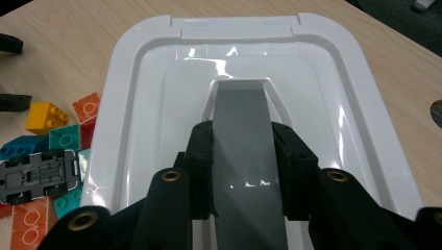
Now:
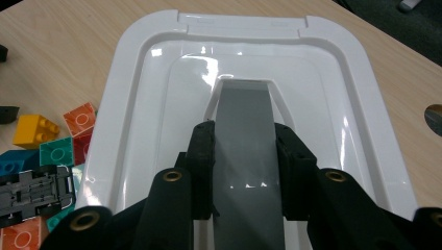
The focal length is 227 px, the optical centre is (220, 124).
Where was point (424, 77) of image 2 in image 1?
[432, 73]
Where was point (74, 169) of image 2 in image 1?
[80, 154]
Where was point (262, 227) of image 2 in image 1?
moved
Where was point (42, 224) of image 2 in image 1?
[49, 205]
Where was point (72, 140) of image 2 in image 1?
[79, 127]
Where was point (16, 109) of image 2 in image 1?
[29, 98]
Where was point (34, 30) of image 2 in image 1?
[48, 25]
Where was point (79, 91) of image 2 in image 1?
[88, 82]
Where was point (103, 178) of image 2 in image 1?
[104, 155]
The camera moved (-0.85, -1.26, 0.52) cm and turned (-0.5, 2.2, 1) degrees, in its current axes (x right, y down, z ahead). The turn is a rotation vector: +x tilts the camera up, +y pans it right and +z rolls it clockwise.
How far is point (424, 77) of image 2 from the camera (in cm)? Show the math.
Match in image 1: (432, 73)
Lens distortion: small
Corrected for the turn = (432, 73) rotated by (0.5, -2.2, -1) degrees = (416, 69)
Parallax in x = 416 - 424 = -8 px, too small to triangulate
Estimated depth: about 31.9 cm
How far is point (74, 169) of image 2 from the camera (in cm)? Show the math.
Match in image 1: (80, 154)
Lens distortion: small
Corrected for the turn = (80, 154) rotated by (0.5, -2.2, -1) degrees = (68, 155)
Parallax in y = 155 - 169 = -14 px
Pixels from centre = 155 - 124 = 31 px
Depth = (focal length * move down - pixels from centre * move ahead) / parallax = (227 * (-1.26) - 31 * 0.52) / (-14) = (-286.02 - 16.12) / (-14) = -302.14 / (-14) = 21.6 cm
